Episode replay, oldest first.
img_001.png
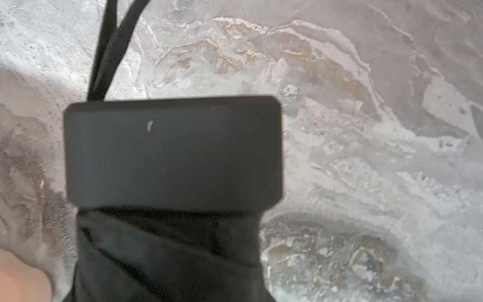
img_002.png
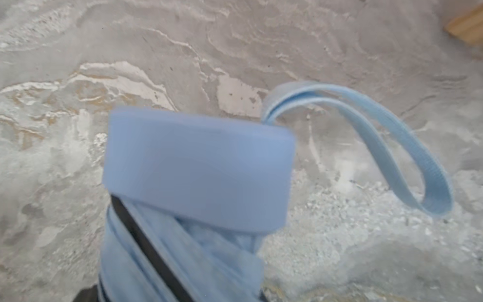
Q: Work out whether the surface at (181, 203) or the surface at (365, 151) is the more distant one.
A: The surface at (365, 151)
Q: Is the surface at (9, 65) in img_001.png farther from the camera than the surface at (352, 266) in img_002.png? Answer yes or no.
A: Yes
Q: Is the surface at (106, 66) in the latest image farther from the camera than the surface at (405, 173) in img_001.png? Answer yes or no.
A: No
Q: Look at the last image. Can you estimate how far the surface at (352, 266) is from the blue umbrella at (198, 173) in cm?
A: 15.4 cm
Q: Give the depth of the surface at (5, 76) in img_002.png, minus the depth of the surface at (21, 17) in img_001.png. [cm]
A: -8.1 cm
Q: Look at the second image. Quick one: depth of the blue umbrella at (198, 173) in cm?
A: 7.0 cm
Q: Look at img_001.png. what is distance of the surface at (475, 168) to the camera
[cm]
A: 22.3 cm
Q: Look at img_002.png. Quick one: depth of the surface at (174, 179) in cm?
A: 7.0 cm
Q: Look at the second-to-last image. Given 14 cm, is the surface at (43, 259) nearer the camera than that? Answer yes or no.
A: No
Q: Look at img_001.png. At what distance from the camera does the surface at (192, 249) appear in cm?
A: 6.5 cm
